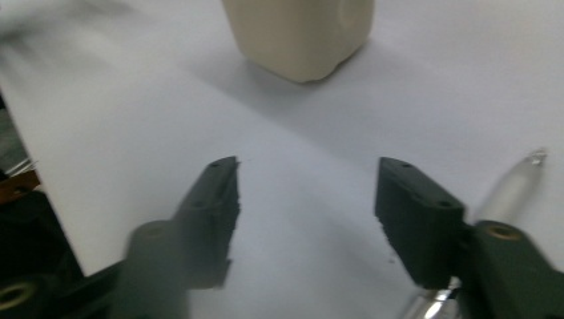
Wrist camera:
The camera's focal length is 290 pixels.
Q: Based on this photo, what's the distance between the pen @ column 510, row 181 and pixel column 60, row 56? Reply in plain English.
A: Just about 37.2 centimeters.
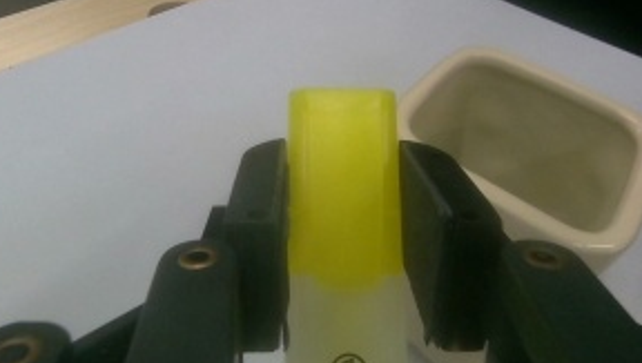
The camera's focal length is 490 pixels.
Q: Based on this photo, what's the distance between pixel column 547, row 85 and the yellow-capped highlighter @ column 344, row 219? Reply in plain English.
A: Just about 14.1 centimeters.
